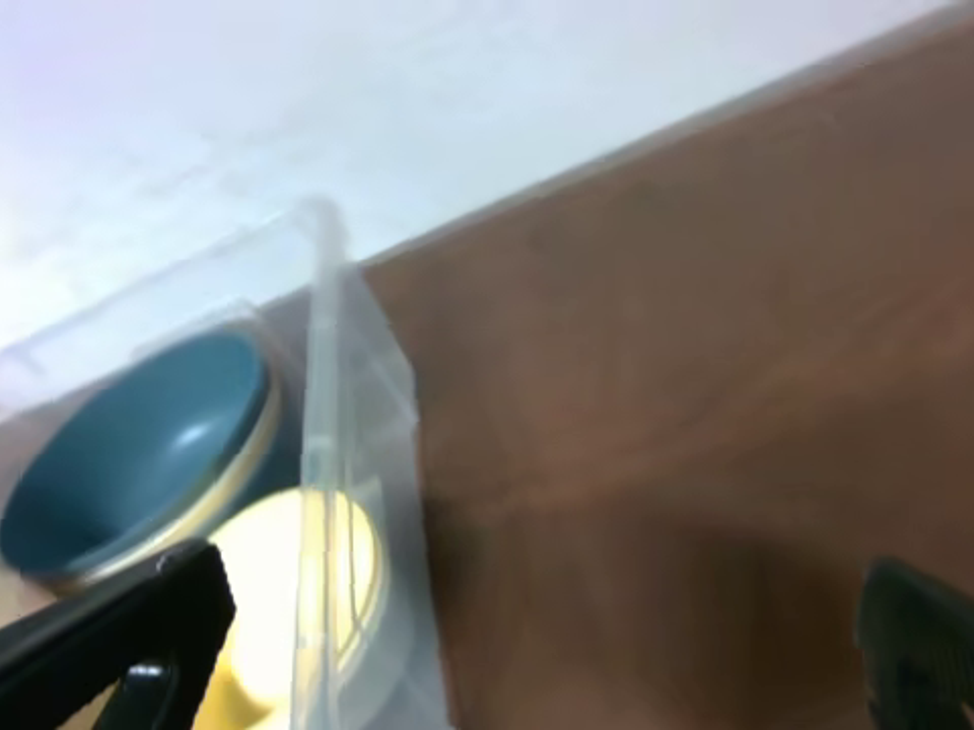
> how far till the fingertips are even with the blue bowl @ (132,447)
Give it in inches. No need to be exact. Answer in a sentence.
To be level with the blue bowl @ (132,447), the gripper must still advance 11 in.
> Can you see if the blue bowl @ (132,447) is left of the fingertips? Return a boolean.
true
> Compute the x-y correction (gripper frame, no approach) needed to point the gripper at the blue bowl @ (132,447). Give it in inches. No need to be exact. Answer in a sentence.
The alignment correction needed for the blue bowl @ (132,447) in the end effector's frame is 10 in left and 6 in down.
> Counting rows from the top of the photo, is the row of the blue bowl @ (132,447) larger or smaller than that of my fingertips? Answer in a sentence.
The row number is smaller for the blue bowl @ (132,447).
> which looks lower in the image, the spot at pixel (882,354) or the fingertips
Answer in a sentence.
The fingertips are lower in the image.
